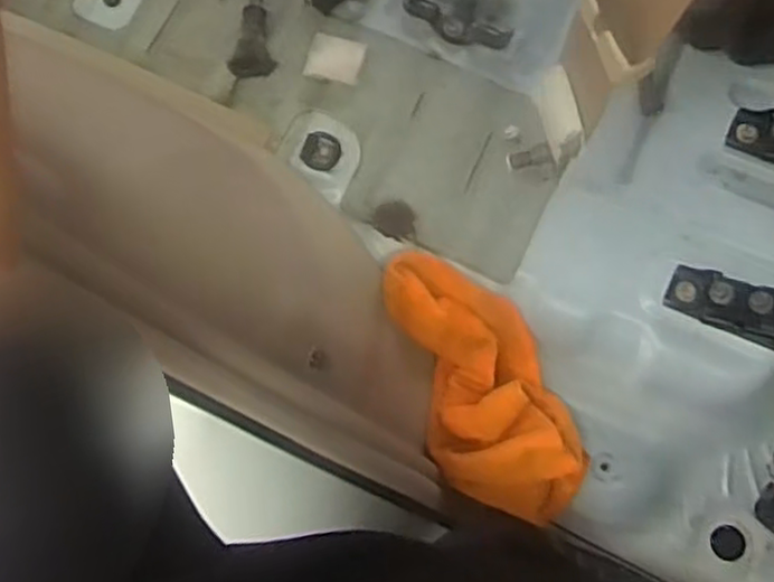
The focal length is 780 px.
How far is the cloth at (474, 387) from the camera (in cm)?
83.6
